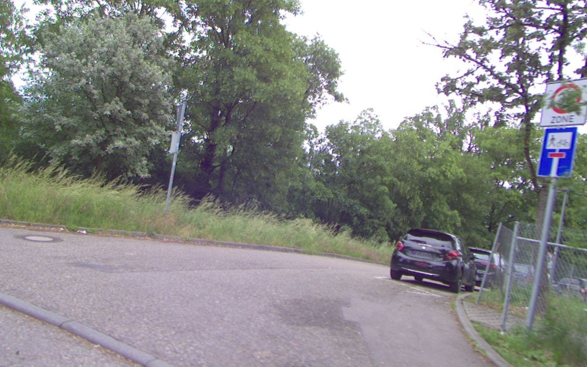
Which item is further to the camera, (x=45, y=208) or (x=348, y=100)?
(x=348, y=100)

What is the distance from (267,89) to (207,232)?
793cm

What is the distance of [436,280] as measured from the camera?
38.7 feet

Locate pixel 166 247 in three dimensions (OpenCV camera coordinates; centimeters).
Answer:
(-281, 134, 958)

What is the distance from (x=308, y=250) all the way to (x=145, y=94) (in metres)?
7.72

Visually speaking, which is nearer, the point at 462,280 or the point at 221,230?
the point at 462,280

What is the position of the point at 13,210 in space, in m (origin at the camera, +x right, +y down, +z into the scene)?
(-5.71, 0.53, 8.67)

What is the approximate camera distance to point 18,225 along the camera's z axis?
849 centimetres

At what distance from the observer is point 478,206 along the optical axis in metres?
40.6

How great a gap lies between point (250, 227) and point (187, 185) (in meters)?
11.7

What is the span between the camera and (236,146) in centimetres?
2181

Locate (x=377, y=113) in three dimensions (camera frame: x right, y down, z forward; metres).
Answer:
(11.63, -9.37, 62.45)

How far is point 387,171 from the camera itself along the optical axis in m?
35.7

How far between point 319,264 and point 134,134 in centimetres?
760

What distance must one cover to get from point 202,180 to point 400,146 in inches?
833

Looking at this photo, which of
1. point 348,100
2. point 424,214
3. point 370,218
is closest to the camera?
point 370,218

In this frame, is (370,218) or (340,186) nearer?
(370,218)

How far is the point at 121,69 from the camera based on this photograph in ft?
44.9

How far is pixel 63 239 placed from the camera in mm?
8048

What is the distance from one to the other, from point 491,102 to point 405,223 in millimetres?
29348

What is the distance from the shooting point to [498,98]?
32.6 feet

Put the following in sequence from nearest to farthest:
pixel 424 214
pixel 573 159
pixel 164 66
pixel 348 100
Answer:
1. pixel 573 159
2. pixel 164 66
3. pixel 424 214
4. pixel 348 100

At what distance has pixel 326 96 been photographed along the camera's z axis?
170 feet
